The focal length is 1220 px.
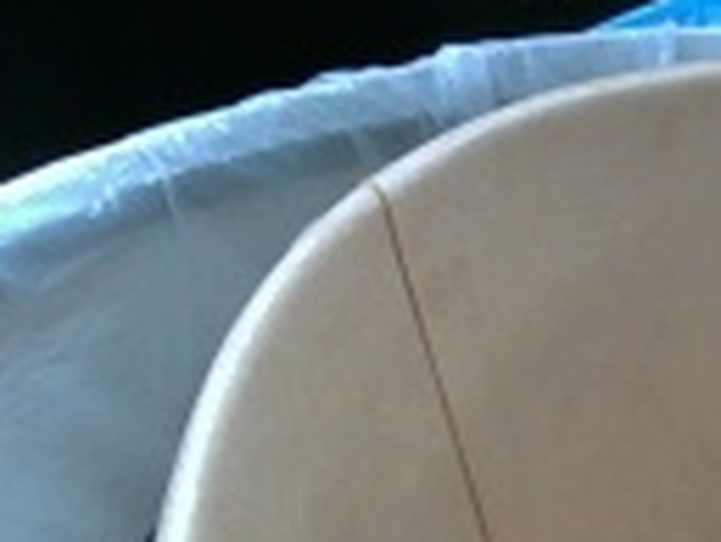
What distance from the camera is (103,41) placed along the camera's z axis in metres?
0.942

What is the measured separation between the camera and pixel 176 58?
944mm

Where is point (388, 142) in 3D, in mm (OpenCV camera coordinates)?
(6, -21, 211)

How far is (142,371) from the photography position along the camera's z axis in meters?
0.206

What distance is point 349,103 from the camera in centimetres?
20.8

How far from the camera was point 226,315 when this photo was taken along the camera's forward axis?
8.30 inches

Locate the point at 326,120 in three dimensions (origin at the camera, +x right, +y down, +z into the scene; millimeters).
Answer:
(-4, -24, 206)

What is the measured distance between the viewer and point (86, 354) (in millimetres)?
197

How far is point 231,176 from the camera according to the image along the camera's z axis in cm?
20.0

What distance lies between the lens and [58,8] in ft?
3.055

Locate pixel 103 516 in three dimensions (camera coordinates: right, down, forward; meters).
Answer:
(-0.041, 0.041, 0.211)

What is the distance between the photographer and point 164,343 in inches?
8.13
